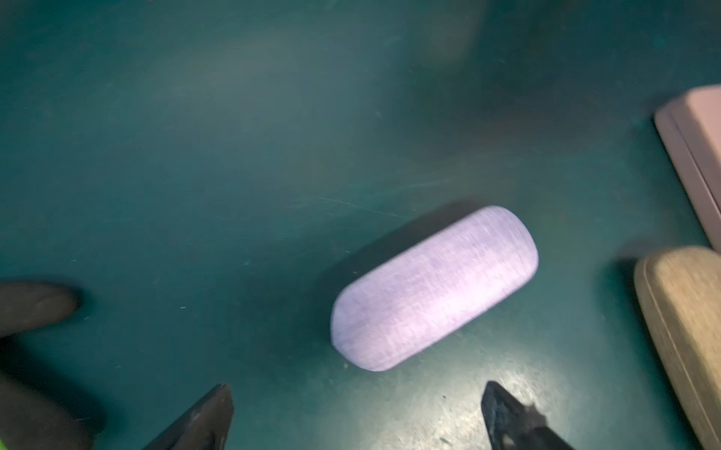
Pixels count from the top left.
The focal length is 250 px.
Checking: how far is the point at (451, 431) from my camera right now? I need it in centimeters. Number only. 18.1
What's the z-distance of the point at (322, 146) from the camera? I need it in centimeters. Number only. 22.7
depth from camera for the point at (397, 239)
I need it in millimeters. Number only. 210
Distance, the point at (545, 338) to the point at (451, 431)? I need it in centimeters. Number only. 10.1
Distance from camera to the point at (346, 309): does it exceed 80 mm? Yes.
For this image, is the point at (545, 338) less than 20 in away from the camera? Yes.
